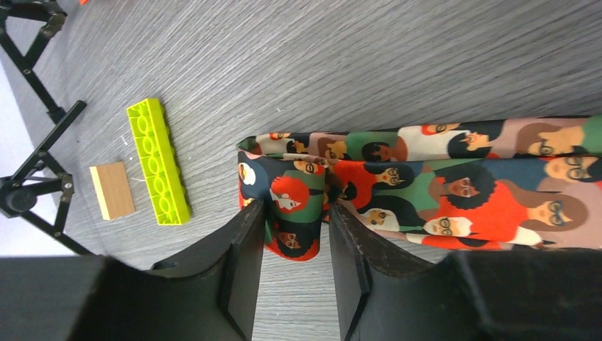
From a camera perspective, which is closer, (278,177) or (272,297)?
(278,177)

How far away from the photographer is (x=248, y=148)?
0.531ft

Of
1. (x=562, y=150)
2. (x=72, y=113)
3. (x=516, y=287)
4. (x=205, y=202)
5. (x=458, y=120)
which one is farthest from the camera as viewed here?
(x=72, y=113)

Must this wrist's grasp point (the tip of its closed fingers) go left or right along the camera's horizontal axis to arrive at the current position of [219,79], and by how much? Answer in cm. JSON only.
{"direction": "left", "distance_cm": 4.9}

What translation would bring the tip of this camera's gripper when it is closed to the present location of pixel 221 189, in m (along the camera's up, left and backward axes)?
(0.005, 0.053, -0.067)

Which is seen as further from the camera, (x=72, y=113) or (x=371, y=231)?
(x=72, y=113)

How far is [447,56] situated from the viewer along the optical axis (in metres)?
0.122

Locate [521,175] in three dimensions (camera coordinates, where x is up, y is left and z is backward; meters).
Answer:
(-0.002, -0.078, -0.108)

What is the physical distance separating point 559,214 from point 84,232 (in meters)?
0.464

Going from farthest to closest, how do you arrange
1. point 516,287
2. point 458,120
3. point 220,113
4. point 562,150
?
point 220,113 > point 458,120 > point 562,150 > point 516,287

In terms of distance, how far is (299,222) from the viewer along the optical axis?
5.32 inches

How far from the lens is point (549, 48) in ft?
0.343

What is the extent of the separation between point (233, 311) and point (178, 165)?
182mm

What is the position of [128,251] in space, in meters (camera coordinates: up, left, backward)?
(-0.085, 0.184, -0.323)

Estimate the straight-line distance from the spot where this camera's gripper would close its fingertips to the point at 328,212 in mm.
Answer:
17

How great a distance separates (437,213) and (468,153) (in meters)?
0.027

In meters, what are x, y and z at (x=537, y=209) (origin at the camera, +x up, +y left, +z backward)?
(-0.014, -0.083, -0.107)

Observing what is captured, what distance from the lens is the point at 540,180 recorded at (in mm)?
105

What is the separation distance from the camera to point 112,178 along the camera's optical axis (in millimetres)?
279

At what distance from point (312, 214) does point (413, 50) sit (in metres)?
0.082

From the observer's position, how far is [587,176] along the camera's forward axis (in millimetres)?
98

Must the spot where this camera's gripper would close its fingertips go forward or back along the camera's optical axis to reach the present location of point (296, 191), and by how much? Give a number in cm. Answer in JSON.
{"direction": "back", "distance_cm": 2.0}

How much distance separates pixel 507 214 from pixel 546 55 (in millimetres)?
57

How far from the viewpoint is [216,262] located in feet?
0.248

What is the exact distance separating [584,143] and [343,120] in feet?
0.299

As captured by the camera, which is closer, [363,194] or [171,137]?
[363,194]

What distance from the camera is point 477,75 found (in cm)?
11.8
